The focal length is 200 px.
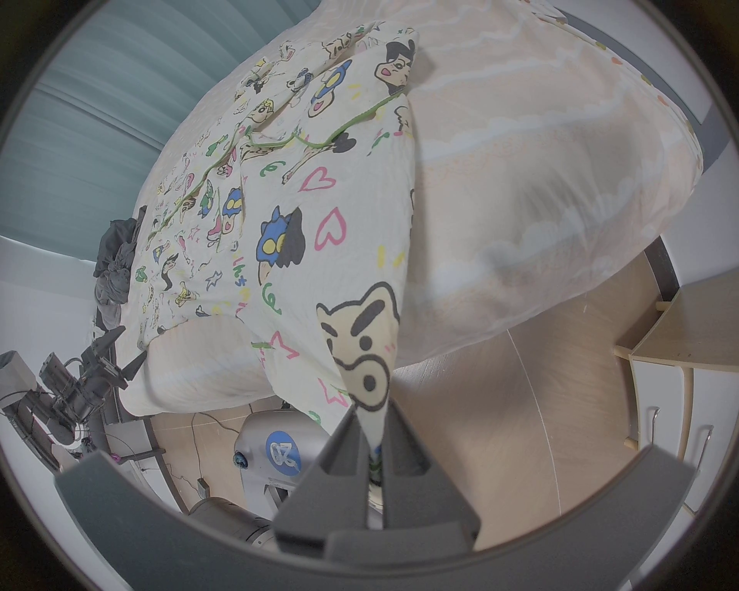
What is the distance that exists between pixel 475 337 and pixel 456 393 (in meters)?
0.391

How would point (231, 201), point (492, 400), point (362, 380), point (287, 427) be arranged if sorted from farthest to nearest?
point (492, 400) → point (287, 427) → point (231, 201) → point (362, 380)

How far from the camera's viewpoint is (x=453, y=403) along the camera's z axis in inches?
17.64

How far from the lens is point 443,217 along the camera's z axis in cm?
10.0

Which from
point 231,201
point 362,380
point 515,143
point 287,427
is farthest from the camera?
point 287,427

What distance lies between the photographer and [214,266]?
5.84 inches

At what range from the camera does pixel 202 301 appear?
0.143 meters

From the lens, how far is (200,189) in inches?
8.36

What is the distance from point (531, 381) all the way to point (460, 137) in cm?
55.6

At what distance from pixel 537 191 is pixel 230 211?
0.766ft

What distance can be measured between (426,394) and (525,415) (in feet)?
0.898

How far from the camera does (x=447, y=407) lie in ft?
1.481

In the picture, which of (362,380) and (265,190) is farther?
(265,190)

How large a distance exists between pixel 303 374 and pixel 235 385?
141 millimetres

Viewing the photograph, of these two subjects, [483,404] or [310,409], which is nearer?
[310,409]

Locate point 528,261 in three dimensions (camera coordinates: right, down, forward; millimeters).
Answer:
(89, -19, 92)

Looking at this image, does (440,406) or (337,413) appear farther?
(440,406)

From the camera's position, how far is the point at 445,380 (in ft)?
1.528

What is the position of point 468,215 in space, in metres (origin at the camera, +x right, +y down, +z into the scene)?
(0.055, -0.044, 0.098)

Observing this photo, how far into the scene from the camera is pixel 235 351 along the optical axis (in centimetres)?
14.7

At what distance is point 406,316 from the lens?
0.115m

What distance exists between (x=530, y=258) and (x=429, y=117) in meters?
0.115

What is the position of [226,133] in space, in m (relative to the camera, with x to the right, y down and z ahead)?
(-0.225, -0.256, 0.216)
